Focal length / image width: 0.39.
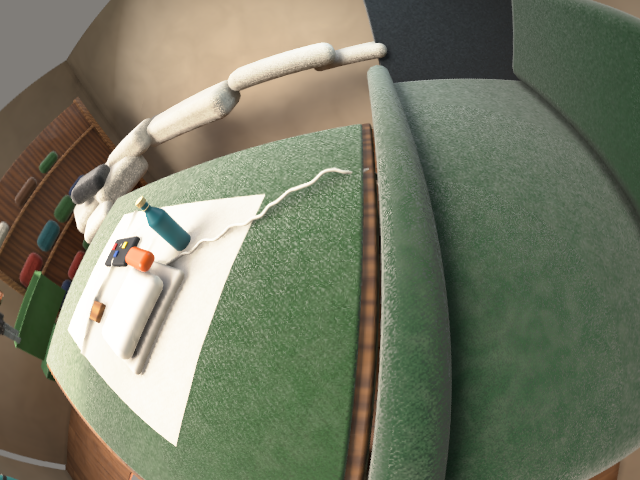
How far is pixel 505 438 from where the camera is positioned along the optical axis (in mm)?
244

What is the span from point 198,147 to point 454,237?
2869mm

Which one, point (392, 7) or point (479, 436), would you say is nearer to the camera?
point (479, 436)

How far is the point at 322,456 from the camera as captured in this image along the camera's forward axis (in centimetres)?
29.7

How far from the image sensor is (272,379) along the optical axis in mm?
403

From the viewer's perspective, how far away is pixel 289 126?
2255 millimetres

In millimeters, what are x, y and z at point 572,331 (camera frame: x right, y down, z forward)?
(511, 185, 290)

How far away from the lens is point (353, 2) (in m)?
1.22

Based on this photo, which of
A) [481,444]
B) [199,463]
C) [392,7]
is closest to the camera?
[481,444]

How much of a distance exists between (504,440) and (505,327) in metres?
0.22

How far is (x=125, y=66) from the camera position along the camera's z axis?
5.166 feet

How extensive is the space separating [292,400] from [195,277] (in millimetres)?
417

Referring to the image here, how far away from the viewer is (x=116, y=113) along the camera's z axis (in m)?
2.05

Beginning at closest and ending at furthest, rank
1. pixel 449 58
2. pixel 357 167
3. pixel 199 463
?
pixel 199 463, pixel 357 167, pixel 449 58

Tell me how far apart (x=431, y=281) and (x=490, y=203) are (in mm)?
337

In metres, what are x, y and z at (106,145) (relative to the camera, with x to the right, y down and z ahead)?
(-2.237, -0.990, 1.789)

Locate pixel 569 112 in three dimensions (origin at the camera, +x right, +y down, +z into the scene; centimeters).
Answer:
(97.6, -49.9, 52.1)

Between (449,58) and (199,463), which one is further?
(449,58)

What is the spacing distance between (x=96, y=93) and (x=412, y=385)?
3.78 m

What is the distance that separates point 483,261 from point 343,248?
0.31 meters

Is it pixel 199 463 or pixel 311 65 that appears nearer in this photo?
pixel 199 463

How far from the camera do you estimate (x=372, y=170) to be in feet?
2.20

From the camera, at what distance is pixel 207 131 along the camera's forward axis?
234.3cm
